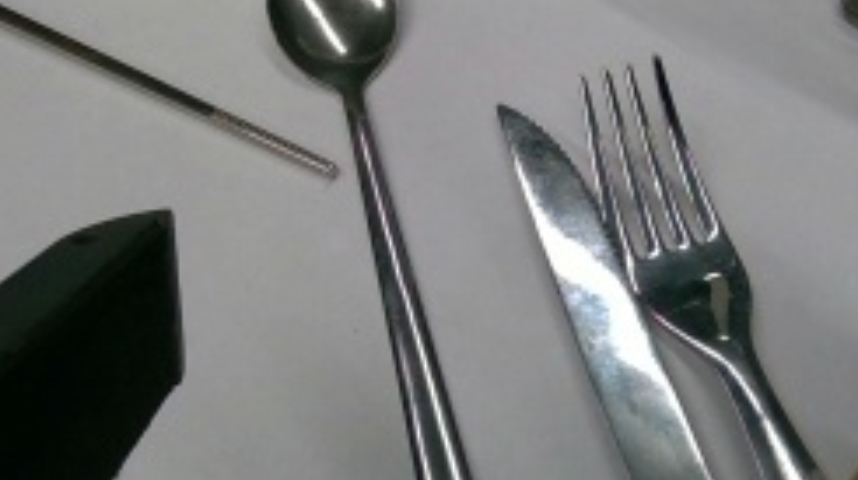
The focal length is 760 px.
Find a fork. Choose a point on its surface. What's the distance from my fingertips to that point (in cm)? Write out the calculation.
Where the fingertips would meet: pixel (511, 227), depth: about 11.2 cm
Fork: pixel (684, 271), depth: about 15.4 cm
Ahead = object depth - fingertip depth = 15.4 - 11.2 = 4.2 cm
Right of the fingertips: about 3.8 cm
Down from the fingertips: about 1.1 cm
Total distance = sqrt(ahead^2 + right^2 + down^2) = sqrt(4.2^2 + 3.8^2 + 1.1^2) = 5.8 cm
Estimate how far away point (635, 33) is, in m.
0.205
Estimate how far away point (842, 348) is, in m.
0.141
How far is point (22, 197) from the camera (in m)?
0.194
